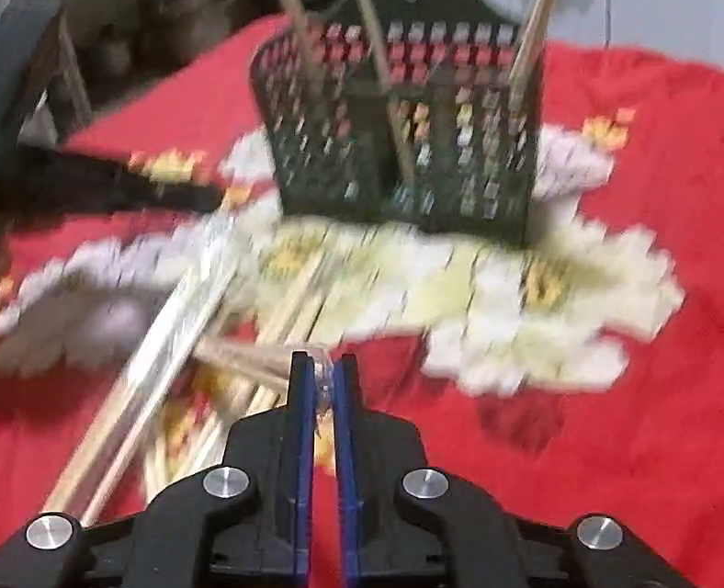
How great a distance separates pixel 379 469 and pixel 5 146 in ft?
0.722

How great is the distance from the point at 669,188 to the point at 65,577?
1.311ft

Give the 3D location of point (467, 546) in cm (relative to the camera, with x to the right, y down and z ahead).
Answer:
(1.4, 3.4, 6.9)

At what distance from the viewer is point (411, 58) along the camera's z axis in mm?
356

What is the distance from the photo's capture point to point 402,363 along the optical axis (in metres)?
0.272

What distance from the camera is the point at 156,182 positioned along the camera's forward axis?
27.0 cm

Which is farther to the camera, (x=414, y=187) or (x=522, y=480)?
(x=414, y=187)

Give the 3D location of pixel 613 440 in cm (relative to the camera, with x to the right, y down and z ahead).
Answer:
(10.8, 6.5, 22.1)

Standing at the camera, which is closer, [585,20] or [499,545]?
[499,545]

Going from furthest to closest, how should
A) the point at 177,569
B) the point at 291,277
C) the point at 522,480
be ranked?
the point at 291,277
the point at 522,480
the point at 177,569

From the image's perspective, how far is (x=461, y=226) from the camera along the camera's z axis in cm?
35.0

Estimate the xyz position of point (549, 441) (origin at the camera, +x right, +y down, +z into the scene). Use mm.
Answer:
(80, 64, 228)

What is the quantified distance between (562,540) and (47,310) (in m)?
0.349

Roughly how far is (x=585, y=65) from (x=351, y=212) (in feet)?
1.185

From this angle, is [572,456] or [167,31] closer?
[572,456]

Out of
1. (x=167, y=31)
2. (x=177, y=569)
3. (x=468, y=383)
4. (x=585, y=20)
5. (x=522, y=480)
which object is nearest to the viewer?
(x=177, y=569)

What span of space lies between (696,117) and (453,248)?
28.8 cm

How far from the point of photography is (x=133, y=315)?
320 mm

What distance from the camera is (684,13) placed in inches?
51.49

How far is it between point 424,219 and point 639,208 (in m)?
0.146

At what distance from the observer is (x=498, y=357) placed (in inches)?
10.52

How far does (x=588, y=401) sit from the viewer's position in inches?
9.43

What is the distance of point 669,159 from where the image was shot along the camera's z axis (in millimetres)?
378
